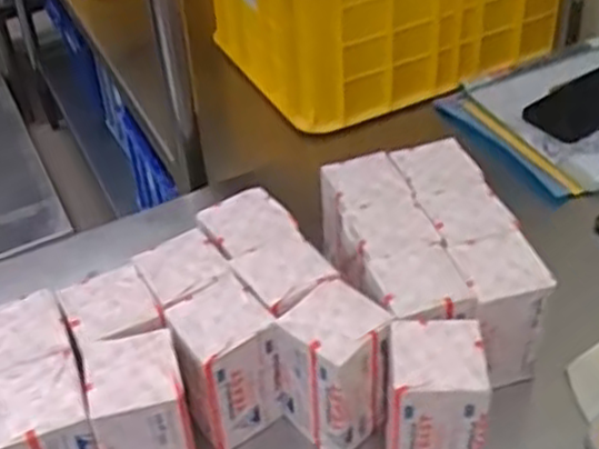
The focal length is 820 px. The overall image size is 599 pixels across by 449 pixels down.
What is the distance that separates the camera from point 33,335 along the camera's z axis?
62.0 cm

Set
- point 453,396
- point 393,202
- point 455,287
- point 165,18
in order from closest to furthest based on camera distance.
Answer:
point 453,396 → point 455,287 → point 393,202 → point 165,18

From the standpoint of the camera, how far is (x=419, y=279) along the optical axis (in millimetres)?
648

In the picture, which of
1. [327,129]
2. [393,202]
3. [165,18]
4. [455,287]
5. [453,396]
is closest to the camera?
[453,396]

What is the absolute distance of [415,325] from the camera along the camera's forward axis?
2.012ft

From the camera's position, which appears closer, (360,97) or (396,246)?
(396,246)

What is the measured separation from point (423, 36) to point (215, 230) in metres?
0.560

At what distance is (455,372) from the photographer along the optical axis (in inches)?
22.92

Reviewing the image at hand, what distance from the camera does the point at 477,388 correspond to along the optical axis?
1.899 feet

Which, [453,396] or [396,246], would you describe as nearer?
[453,396]

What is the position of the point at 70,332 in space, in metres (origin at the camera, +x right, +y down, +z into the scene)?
(-0.173, 0.082, 0.619)

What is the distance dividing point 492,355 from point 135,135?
1.193m

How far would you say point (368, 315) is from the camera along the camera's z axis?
619 mm

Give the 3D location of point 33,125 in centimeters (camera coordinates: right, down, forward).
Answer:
(-90.1, -33.8, 275.0)

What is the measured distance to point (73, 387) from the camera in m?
0.588

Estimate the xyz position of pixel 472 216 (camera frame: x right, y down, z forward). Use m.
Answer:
(0.148, -0.007, 0.696)

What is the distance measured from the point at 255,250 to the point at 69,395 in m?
0.188

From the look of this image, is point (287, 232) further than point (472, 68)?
No

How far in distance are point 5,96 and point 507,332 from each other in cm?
199.5

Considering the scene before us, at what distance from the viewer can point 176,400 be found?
1.909ft

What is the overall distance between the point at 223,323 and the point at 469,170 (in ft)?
0.925

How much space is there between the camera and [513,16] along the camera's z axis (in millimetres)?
1202

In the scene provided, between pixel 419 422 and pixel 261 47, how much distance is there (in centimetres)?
78.7
